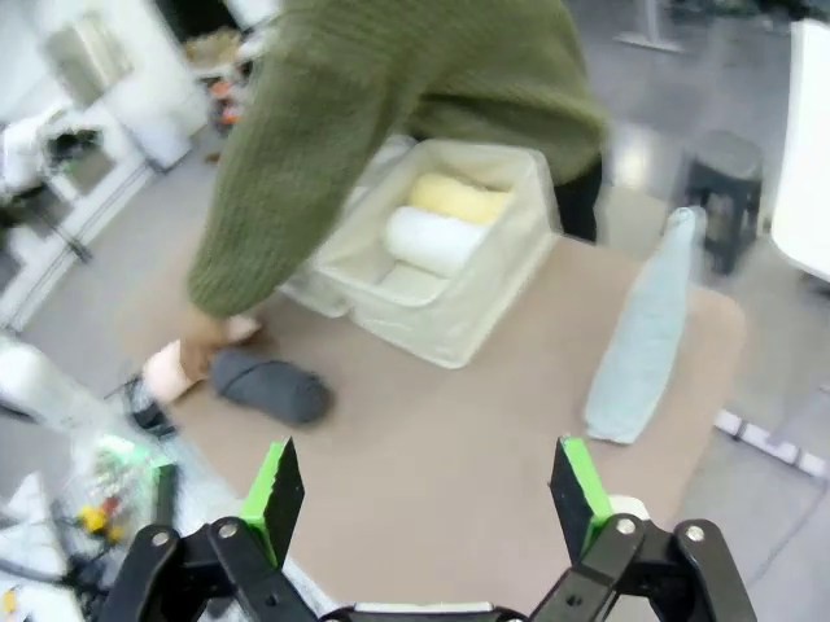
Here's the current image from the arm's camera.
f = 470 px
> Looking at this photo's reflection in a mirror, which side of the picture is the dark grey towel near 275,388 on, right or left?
right
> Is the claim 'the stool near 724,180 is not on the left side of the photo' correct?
yes
